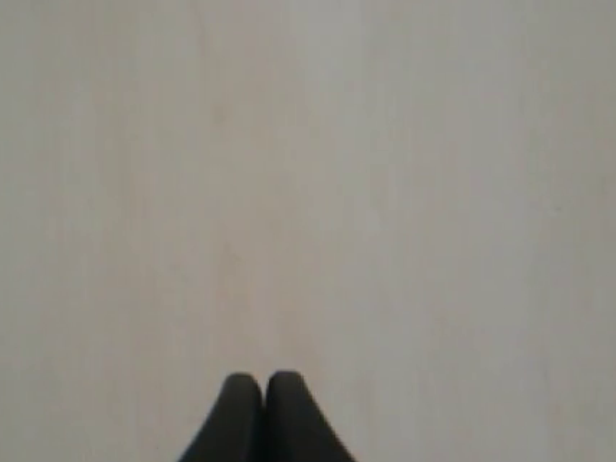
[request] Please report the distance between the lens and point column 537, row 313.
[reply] Approximately 26.8 cm
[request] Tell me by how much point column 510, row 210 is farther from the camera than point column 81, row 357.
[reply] Approximately 4.1 cm
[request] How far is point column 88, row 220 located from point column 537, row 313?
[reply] Approximately 16.5 cm
